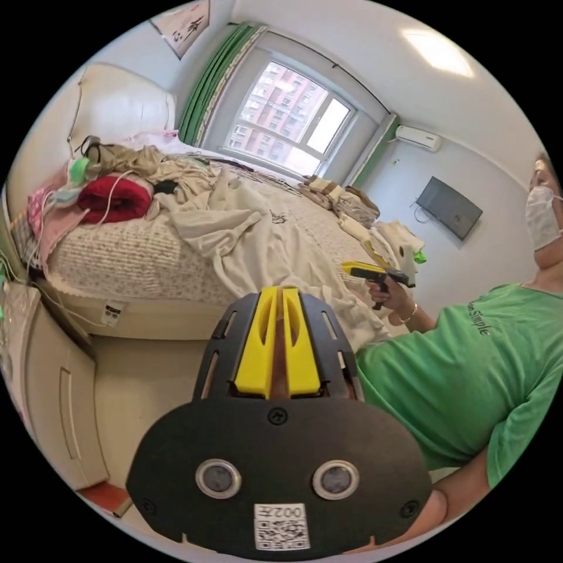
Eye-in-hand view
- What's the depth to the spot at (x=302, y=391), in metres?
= 0.059
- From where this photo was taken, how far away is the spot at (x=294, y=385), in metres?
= 0.061
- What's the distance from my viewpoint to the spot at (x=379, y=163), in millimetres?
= 2376
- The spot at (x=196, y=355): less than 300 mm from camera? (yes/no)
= No
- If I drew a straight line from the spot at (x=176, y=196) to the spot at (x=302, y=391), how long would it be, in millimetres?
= 506
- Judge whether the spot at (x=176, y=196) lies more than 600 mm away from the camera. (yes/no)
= No
